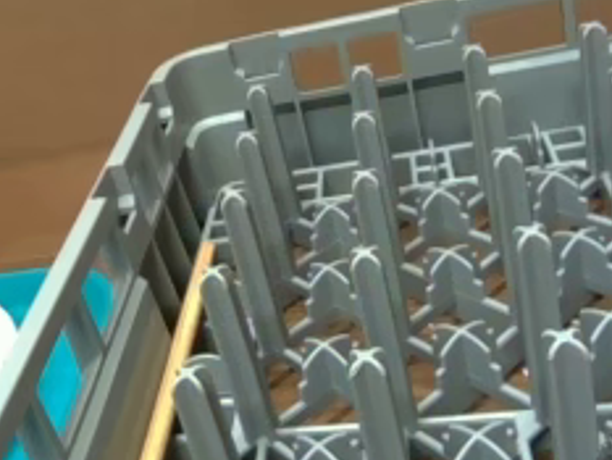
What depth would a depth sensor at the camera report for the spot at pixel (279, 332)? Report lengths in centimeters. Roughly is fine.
38 centimetres
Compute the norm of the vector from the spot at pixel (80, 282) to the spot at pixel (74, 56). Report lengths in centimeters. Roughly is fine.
35 centimetres
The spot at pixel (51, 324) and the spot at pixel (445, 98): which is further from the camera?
The spot at pixel (445, 98)
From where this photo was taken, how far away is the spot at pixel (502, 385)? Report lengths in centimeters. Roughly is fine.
33 centimetres
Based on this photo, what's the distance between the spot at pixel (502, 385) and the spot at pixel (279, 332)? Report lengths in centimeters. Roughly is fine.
9 centimetres
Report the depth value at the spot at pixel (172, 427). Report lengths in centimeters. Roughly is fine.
34 centimetres
